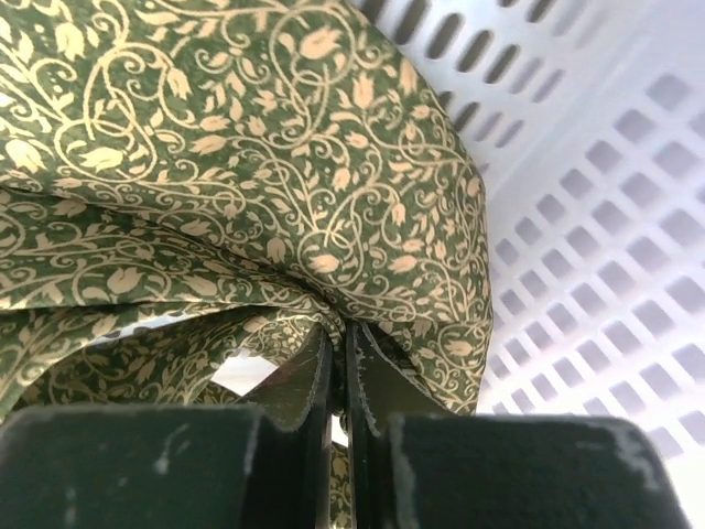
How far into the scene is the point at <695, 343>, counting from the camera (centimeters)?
11.6 cm
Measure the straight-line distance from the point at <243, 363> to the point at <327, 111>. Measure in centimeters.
13.4 cm
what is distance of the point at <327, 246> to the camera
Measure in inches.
4.8 in
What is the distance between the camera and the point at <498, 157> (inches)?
5.5 in
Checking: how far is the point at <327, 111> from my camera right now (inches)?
4.1 in
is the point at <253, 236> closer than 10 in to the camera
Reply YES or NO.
YES
